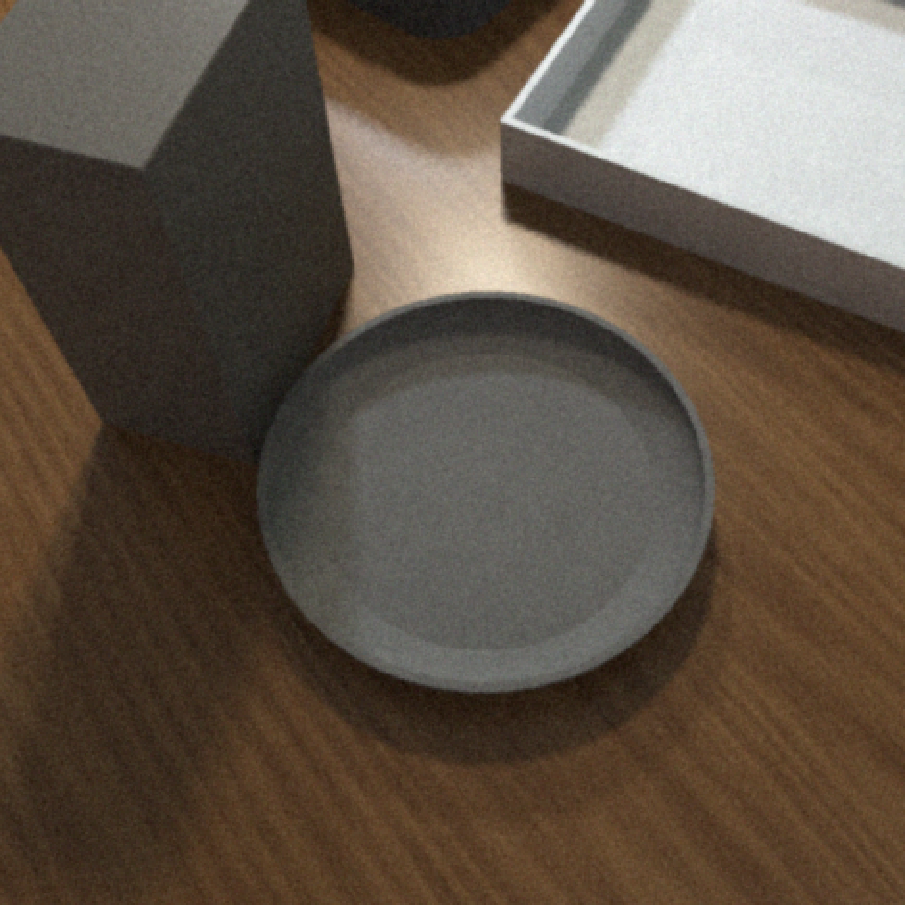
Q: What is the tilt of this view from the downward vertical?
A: approx. 30°
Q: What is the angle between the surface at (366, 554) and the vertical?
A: approx. 90°
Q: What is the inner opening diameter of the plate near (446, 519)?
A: approx. 7.5in
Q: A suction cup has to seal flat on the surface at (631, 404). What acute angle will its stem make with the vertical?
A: approx. 24°
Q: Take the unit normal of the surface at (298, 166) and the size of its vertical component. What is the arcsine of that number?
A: approx. 0°
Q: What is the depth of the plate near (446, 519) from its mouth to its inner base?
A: approx. 0.7in
